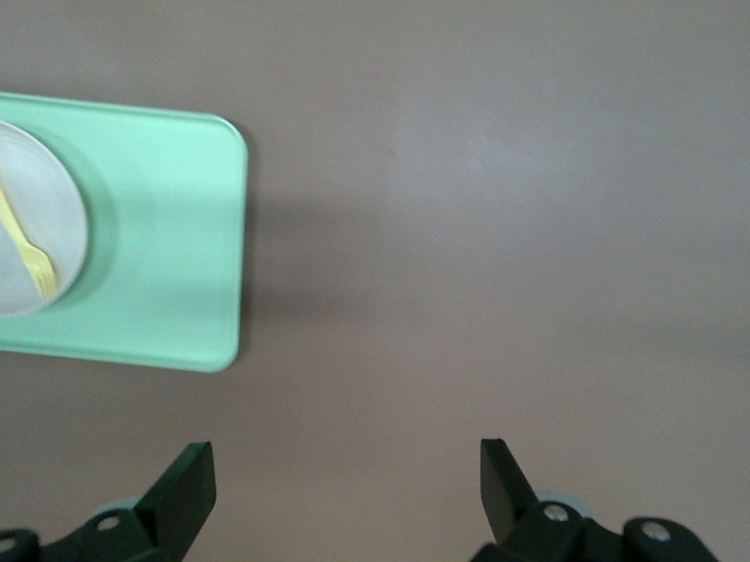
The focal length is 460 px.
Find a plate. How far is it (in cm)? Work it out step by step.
Location: (42, 193)
Endpoints: (16, 217), (86, 217)
Size in the image = 86 - 16 = 70 px
Physical size ≈ 7.3 cm
Distance = focal length × physical size / size in the image = 460 × 7.3 / 70 = 48.0 cm
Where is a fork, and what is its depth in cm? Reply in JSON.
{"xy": [38, 264], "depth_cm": 46.7}
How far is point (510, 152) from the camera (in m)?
0.446
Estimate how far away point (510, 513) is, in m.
0.115
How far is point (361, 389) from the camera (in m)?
0.504
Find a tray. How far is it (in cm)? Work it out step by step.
Location: (159, 176)
Endpoints: (112, 361), (125, 107)
Size in the image = √((125 - 112)² + (361 - 107)²) = 254 px
Physical size ≈ 26.9 cm
Distance = focal length × physical size / size in the image = 460 × 26.9 / 254 = 48.7 cm
